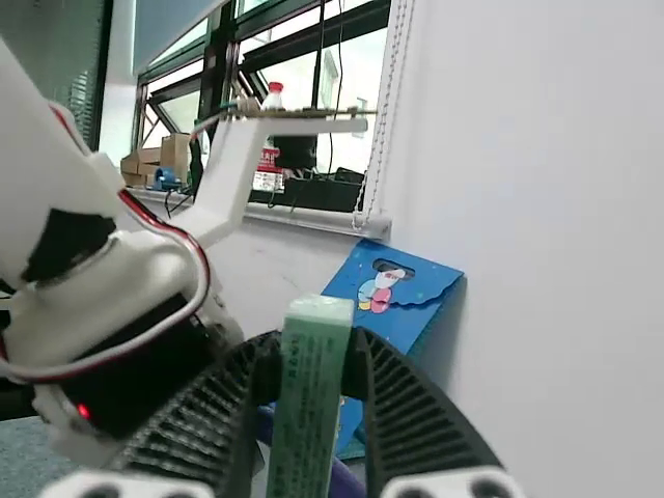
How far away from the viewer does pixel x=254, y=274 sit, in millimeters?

about 883 mm

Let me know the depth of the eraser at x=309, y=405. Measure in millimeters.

about 120 mm

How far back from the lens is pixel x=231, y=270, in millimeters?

about 953 mm

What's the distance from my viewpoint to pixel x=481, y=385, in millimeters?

about 523 mm

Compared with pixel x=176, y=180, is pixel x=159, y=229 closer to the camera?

yes

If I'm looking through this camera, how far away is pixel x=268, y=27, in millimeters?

about 1400 mm

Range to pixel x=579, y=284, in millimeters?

about 453 mm

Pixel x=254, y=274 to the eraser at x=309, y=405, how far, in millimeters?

about 779 mm

